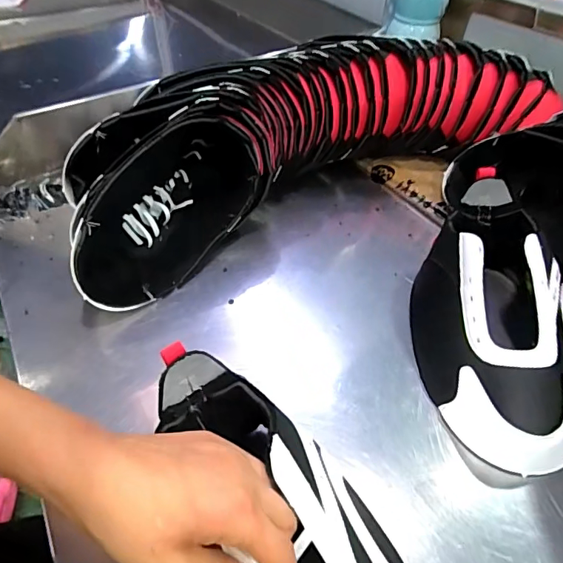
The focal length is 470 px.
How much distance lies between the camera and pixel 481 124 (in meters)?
0.596

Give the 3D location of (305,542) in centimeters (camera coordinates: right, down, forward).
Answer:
(1.3, 14.6, 27.2)

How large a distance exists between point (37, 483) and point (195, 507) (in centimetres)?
8.0

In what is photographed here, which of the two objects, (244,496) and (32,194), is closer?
(244,496)

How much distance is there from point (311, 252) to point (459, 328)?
0.186m

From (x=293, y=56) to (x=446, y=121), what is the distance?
0.211 m

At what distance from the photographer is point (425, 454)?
0.384 m

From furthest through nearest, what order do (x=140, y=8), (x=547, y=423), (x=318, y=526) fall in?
(x=140, y=8), (x=547, y=423), (x=318, y=526)

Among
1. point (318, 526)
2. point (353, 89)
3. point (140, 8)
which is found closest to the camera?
point (318, 526)

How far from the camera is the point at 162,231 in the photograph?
523mm

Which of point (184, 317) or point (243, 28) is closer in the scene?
point (184, 317)

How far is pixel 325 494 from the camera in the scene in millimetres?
300

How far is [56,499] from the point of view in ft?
0.744

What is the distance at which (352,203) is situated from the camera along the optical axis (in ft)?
2.053

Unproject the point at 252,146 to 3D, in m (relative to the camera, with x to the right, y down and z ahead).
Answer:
(-0.033, -0.152, 0.519)

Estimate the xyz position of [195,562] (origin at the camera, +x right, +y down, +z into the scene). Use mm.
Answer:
(-43, 139, 236)

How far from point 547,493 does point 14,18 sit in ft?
6.342

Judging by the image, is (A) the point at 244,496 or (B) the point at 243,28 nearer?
(A) the point at 244,496

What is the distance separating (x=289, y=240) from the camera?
568 mm

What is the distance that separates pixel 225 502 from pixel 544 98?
589 millimetres

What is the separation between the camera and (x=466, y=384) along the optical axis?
0.399 m

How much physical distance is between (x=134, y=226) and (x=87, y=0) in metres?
1.640

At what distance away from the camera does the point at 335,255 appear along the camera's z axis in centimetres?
53.9
